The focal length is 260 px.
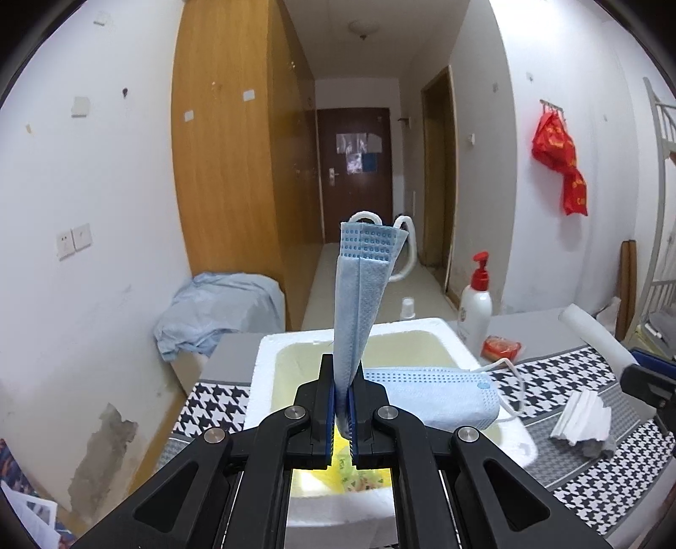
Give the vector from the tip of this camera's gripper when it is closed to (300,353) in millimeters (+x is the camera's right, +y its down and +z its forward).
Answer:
(-36, 19, 101)

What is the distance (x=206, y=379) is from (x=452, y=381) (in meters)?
0.41

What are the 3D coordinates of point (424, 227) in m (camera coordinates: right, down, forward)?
(0.938, -0.735, 2.731)

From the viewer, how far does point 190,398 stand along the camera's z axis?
0.35 m

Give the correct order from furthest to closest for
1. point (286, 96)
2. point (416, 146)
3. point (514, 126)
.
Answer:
point (416, 146) > point (286, 96) > point (514, 126)

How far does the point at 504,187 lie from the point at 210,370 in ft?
5.12

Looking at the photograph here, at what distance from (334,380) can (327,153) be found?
379.3 centimetres

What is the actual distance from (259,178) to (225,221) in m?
0.30

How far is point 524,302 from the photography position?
1329 millimetres

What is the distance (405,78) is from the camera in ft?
8.13

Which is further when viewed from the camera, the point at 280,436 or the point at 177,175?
the point at 177,175

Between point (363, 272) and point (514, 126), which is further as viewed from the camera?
point (514, 126)

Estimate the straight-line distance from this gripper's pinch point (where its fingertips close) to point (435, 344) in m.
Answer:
0.13

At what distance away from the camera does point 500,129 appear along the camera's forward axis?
1049 mm

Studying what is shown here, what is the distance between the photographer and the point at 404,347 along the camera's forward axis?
0.24 m

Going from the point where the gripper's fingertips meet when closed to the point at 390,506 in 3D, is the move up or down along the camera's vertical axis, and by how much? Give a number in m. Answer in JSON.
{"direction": "down", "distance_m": 0.069}

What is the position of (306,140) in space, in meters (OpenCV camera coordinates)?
(-0.338, -1.525, 2.250)

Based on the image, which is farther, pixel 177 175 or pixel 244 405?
pixel 177 175

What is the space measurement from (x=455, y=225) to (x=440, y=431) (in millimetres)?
2154

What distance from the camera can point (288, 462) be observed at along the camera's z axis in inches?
2.57

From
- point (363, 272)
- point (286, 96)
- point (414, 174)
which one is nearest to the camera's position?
point (363, 272)

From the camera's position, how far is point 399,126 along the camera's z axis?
3.10 meters

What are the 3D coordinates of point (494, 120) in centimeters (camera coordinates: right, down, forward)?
(90.5, -101.4, 107.2)

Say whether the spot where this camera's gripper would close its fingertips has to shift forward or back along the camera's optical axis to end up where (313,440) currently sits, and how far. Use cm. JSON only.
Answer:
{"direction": "back", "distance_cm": 6.0}

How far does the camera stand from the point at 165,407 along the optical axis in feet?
3.31

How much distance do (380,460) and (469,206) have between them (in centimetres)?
194.9

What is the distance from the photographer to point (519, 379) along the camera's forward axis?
34.5 centimetres
